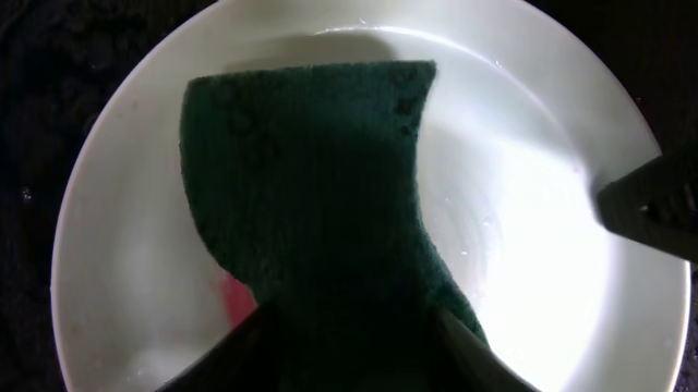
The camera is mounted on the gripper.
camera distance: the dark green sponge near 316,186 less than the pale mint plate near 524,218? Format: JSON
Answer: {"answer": true}
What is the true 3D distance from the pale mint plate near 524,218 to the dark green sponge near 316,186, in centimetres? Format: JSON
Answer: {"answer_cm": 7.8}
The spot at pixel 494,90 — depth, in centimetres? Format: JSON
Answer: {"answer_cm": 12.3}
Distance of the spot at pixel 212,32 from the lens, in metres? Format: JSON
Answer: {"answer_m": 0.109}
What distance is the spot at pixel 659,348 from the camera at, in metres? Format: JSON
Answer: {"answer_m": 0.116}
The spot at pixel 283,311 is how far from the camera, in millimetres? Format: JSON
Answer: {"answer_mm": 90}
